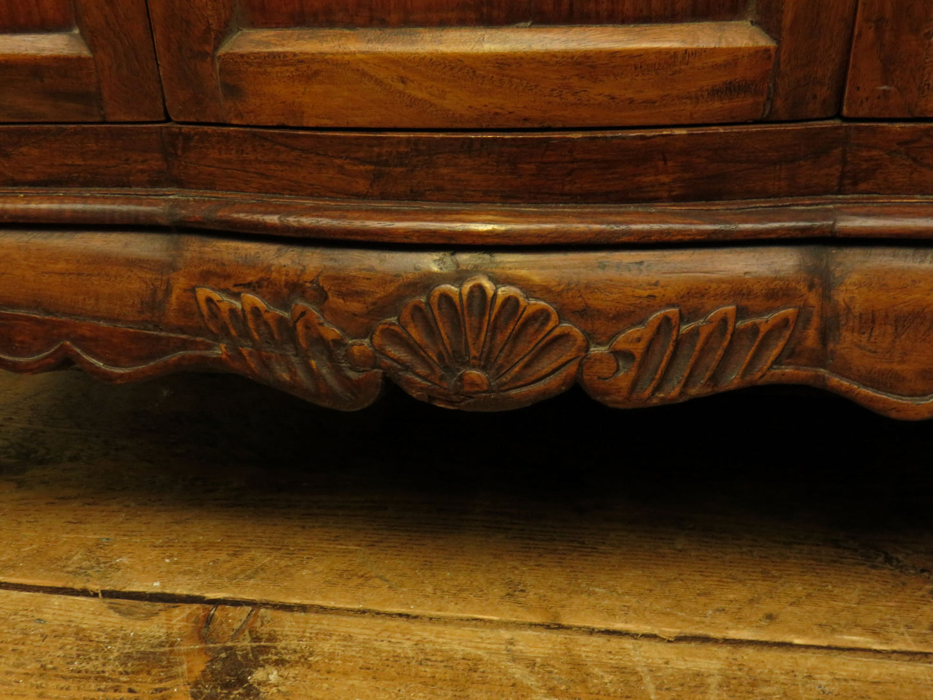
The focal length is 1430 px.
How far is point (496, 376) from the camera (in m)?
0.92
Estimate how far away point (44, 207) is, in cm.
95.9
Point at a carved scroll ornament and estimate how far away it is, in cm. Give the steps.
Location: (490, 352)
Edges: (210, 329), (775, 356)
Apparent span = √((775 - 210)² + (356 - 329)²) = 566 px
Real span ≈ 36.0 cm
Distance = focal length · real span / apparent span = 1430 · 36.0 / 566 = 91.0 cm
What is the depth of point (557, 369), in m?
0.91
